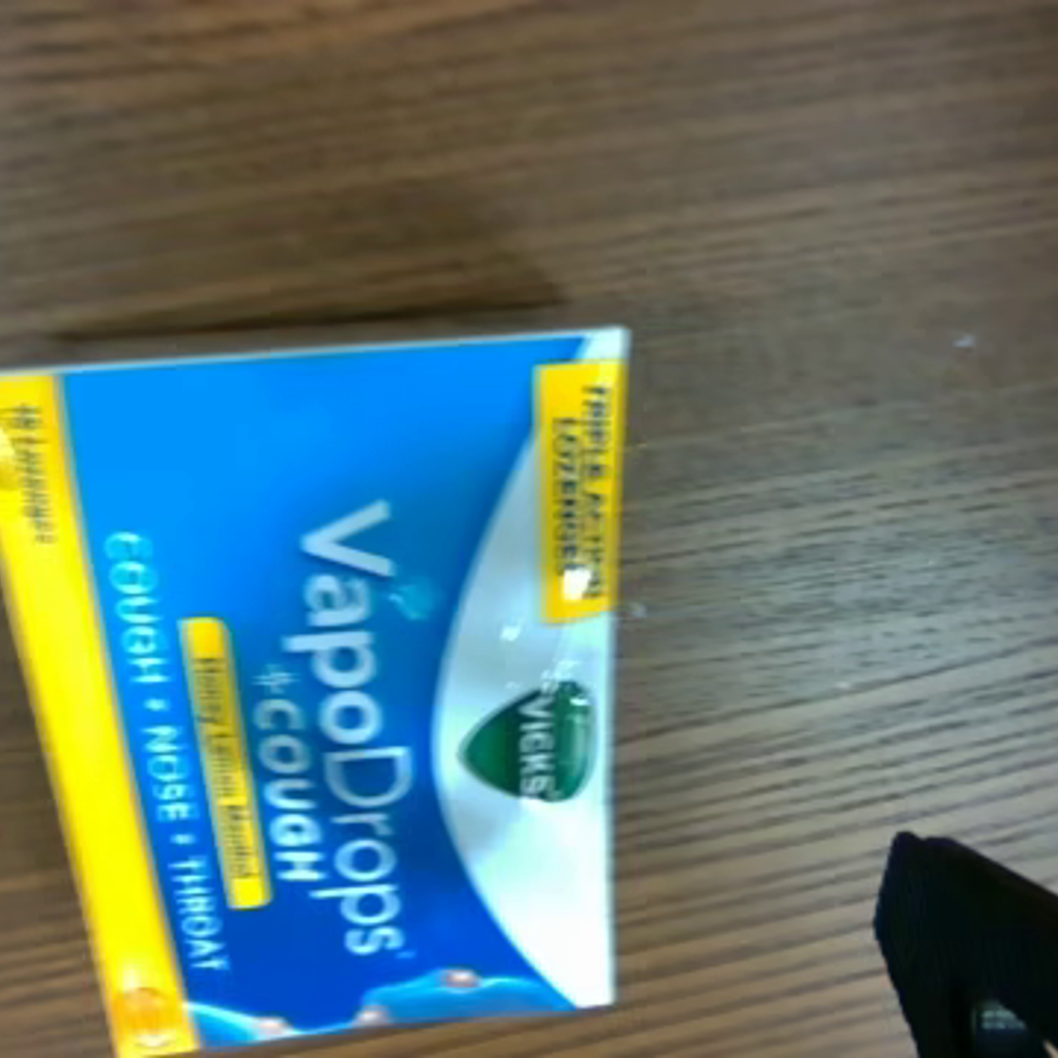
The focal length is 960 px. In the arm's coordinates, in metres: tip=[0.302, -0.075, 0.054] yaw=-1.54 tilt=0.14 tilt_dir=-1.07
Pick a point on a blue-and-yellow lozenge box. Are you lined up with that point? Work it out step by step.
Blue-and-yellow lozenge box: pixel (304, 527)
Spot straight below the gripper: (418, 699)
Offset right in the image ≈ -0.013 m
Offset up in the image ≈ 0.024 m
Image right, in the arm's axes = (cos(yaw), sin(yaw)) = (cos(-1.54), sin(-1.54)) = (0.031, -1.000)
Image up, in the arm's axes = (-sin(yaw), cos(yaw)) = (1.000, 0.031)
Move = offset right * image right + offset up * image up = -0.013 * (0.031, -1.000) + 0.024 * (1.000, 0.031) = (0.024, 0.014) m
New position = tip + move = (0.302, -0.075) + (0.024, 0.014) = (0.326, -0.061) m
Distance to move = sqrt(0.024^2 + 0.014^2) = 0.028 m
Lined up (within 0.02 m)? 0.028 >= 0.02, so no
